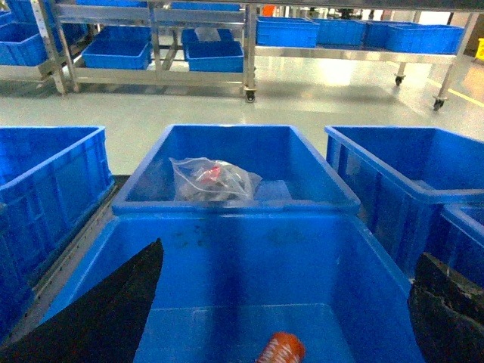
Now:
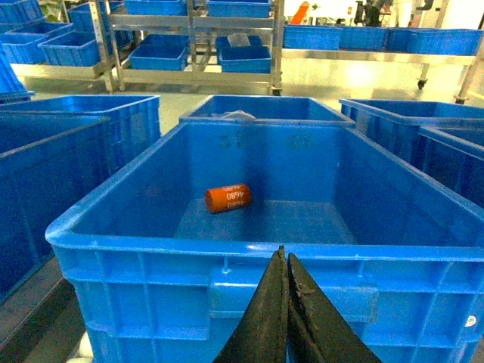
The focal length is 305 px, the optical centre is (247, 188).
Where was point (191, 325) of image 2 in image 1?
out of view
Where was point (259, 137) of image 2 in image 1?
[228, 232]
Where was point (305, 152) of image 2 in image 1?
[293, 247]
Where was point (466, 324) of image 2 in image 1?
out of view
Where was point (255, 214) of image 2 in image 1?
[227, 340]
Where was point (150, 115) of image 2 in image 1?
[92, 156]
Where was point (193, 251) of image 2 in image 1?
out of view
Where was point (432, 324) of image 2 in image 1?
out of view
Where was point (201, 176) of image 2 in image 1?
hidden
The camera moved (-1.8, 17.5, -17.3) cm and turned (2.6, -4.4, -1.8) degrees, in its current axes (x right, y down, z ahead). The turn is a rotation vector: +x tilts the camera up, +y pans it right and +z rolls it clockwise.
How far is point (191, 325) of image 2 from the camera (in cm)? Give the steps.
Match in image 1: out of view, so can't triangulate
Depth ~ 21.3 cm
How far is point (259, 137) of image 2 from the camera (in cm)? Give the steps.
Match in image 1: (228, 232)
Lens distortion: small
With the camera's turn undone = (228, 232) rotated by (-2.6, 4.4, 1.8) degrees = (250, 246)
Disparity in y = 246 - 137 = 109 px
Pixels from centre = 246 - 188 = 58 px
Depth = (focal length * move down - pixels from centre * move ahead) / disparity = (305 * 17.5 - 58 * (-17.3)) / 109 = (5337.5 - (-1003.4)) / 109 = 6340.9 / 109 = 58.2 cm
